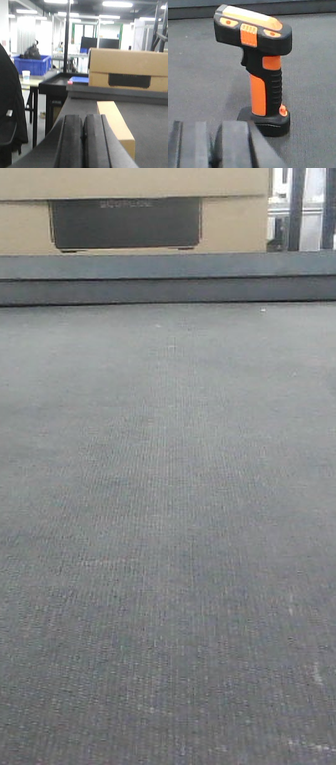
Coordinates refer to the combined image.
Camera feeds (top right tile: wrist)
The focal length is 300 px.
Prompt: How big is the depth gap between the surface at 181,26 and the scanner gun at 258,68 (mm)? No need to be exact. Leave out the unit.
Response: 542

Prompt: What's the camera's distance to the surface at 316,84 (mm)? No need to be exact. Leave out the unit.
Response: 585

Prompt: What's the camera-distance offset of the surface at 314,34 beyond the surface at 238,29 (mm)? No need to be exact. Leave out the unit.
Response: 422

Prompt: Can you tell how far the surface at 202,82 is from the camera (mm)? No need to be exact. Leave out the unit.
Response: 614

Prompt: Checking: how far is the surface at 257,112 from my camera right now (mm)? No need to be exact. Leave out the unit.
Response: 456

Prompt: how far away is the surface at 257,112 from the scanner gun at 258,68
Give it in mm. No need to be exact. Leave out the unit.
Response: 72

Prompt: Give me the depth of the surface at 330,21. Give it in mm. No need to be exact. Leave out the unit.
Response: 876

